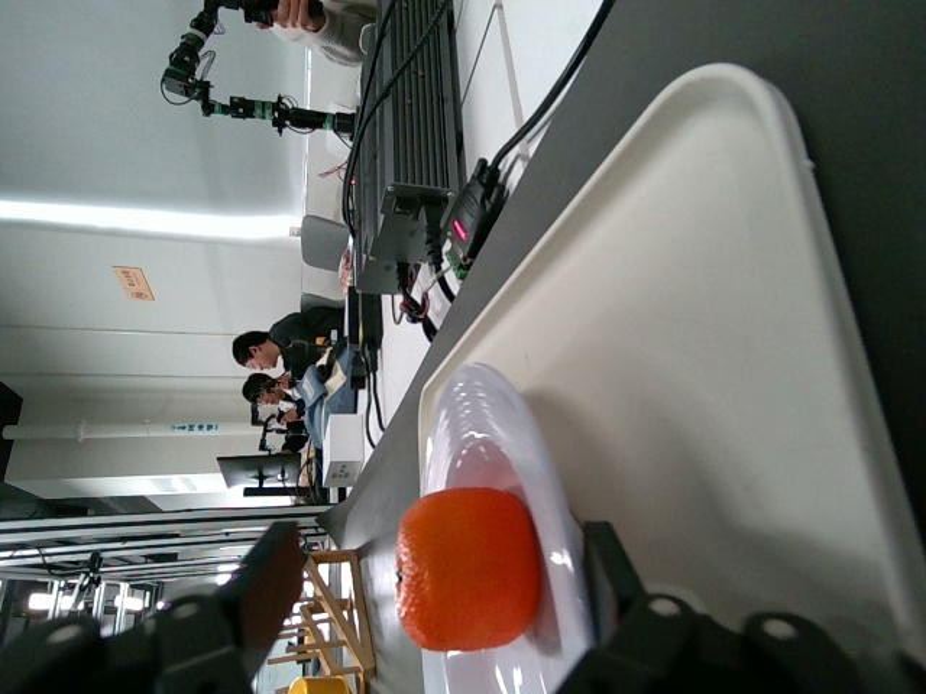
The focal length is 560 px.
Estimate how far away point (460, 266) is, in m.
0.40
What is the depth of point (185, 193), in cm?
289.9
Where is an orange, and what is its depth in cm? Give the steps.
Pixel: (468, 553)
Edge pixels: (468, 487), (468, 649)
Span in the image = 649 - 487 = 162 px
Physical span ≈ 6.0 cm
Depth = focal length * physical span / span in the image = 560 * 6.0 / 162 = 20.7 cm
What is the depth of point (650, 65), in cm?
19.0
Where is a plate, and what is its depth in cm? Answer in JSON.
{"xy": [483, 440], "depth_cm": 25.0}
